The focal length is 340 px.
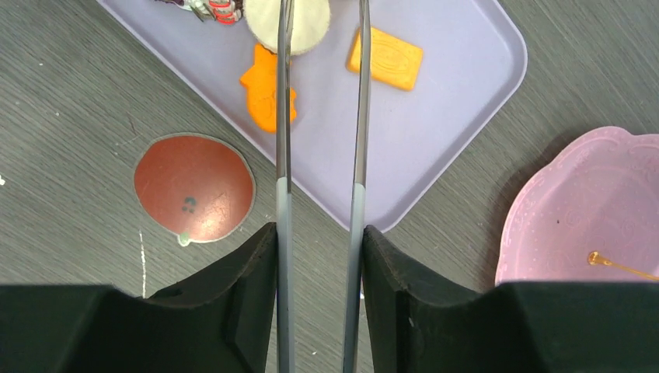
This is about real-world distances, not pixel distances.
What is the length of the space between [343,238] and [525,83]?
8.51 inches

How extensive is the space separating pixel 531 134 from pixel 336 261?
215 mm

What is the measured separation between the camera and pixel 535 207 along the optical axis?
12.29 inches

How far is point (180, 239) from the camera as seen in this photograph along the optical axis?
0.840ft

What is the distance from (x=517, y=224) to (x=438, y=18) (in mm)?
194

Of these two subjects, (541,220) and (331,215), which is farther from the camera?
(541,220)

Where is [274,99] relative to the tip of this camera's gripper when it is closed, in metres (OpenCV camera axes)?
(-0.033, -0.083, 0.089)

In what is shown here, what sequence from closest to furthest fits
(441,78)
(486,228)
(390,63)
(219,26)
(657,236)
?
1. (219,26)
2. (390,63)
3. (441,78)
4. (486,228)
5. (657,236)

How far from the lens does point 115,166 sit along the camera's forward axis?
0.788 feet

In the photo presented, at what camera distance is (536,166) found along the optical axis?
1.031 feet

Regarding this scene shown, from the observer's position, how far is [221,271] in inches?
3.54

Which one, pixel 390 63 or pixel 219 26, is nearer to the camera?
pixel 219 26

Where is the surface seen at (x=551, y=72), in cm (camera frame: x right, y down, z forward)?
(20.7, -10.8, 30.5)

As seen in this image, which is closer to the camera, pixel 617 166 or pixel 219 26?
pixel 219 26

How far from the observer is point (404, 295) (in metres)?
0.070

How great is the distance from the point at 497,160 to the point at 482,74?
77mm

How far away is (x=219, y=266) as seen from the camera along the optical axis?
94mm

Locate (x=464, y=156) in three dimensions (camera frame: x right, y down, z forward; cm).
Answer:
(12.3, -3.0, 29.7)

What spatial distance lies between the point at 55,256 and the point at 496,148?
0.365 metres

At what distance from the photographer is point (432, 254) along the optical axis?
0.996 ft

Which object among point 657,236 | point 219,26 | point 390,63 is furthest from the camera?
point 657,236

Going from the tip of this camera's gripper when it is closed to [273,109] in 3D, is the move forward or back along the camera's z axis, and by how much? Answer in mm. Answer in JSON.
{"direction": "forward", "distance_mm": 90}

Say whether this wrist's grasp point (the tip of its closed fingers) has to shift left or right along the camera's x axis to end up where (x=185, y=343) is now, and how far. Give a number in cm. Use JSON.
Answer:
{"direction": "left", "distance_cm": 1.9}

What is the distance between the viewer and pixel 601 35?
12.23 inches

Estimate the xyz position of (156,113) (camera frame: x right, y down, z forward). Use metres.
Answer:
(-0.122, -0.056, 0.242)

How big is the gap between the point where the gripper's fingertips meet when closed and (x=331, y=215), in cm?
11.4

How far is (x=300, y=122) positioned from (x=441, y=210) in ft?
0.481
